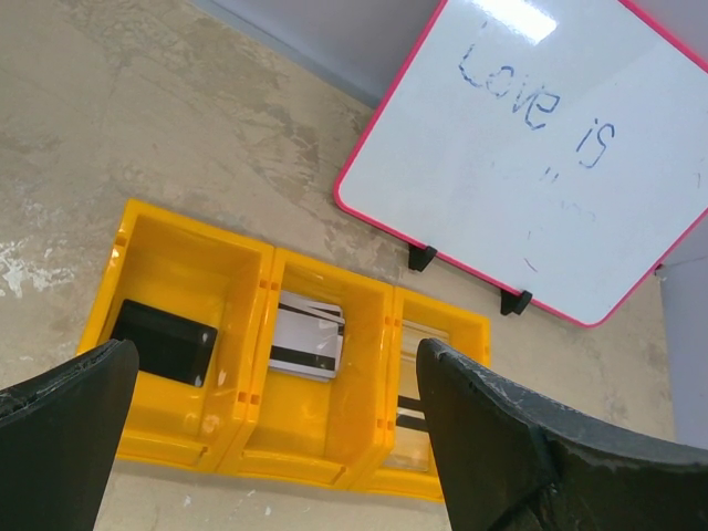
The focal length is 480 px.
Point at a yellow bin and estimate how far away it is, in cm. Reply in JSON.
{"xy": [310, 441], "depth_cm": 43.8}
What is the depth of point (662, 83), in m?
0.48
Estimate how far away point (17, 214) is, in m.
0.38
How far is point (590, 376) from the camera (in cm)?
64.8
